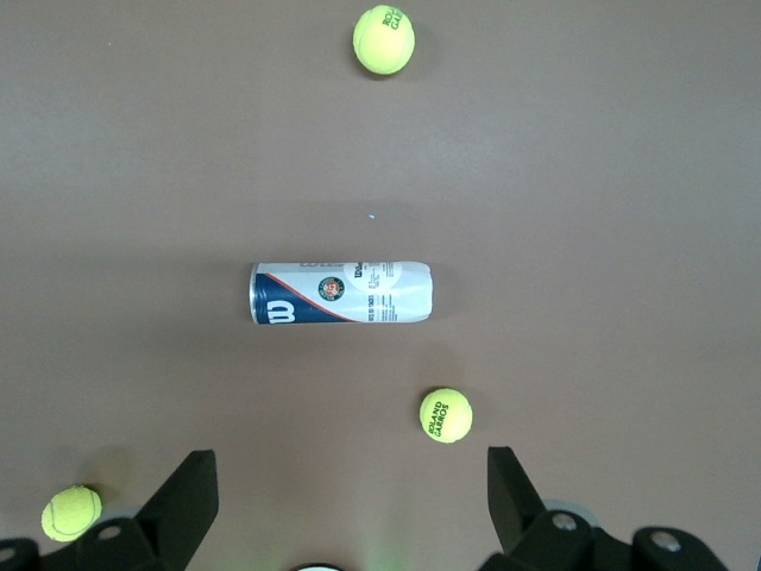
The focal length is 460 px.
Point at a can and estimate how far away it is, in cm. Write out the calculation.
Pixel: (352, 292)
Edges: (250, 294), (432, 291)
Apparent size = sqrt((432 - 250)^2 + (294 - 291)^2) = 182 px
Physical size: about 20.9 cm
Distance from the camera = focal length * physical size / apparent size = 460 * 20.9 / 182 = 52.8 cm
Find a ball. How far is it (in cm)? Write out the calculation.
Pixel: (384, 35)
Edges: (353, 39), (414, 39)
Apparent size = 414 - 353 = 61 px
Physical size: about 6.7 cm
Distance from the camera = focal length * physical size / apparent size = 460 * 6.7 / 61 = 50.5 cm
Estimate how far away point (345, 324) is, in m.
0.612
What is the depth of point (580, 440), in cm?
65.8
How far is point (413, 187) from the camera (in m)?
0.579
